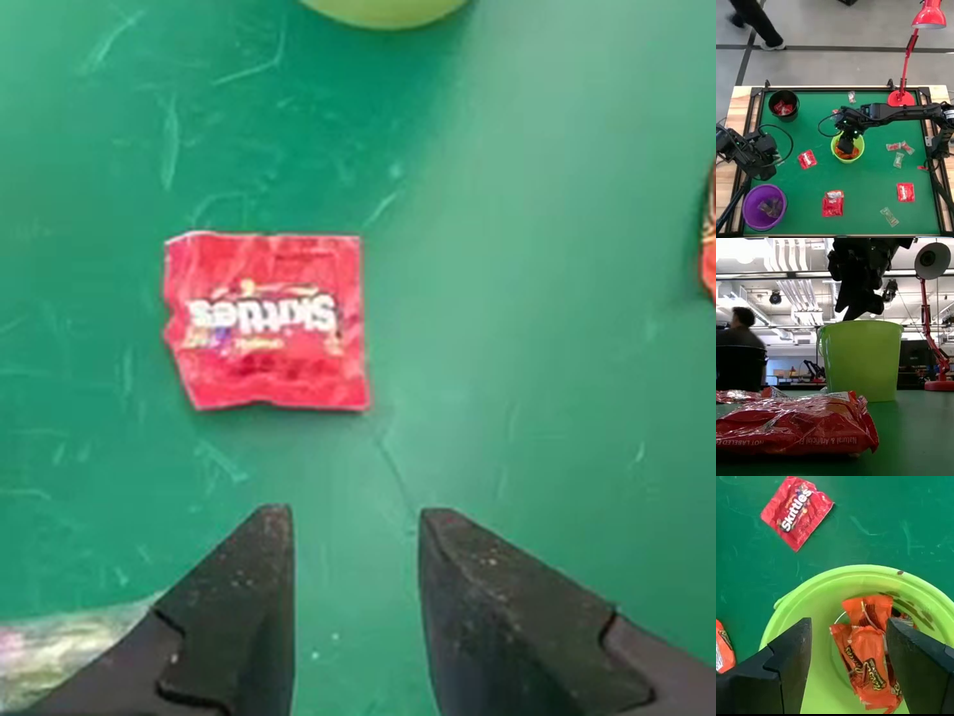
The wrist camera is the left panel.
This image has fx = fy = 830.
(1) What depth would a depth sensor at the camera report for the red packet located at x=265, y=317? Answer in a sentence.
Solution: In this image, the depth of the red packet located at x=265, y=317 is roughly 32.3 centimeters.
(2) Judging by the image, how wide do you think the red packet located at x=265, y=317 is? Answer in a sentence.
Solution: From the image, the width of the red packet located at x=265, y=317 is estimated at 7.6 centimeters.
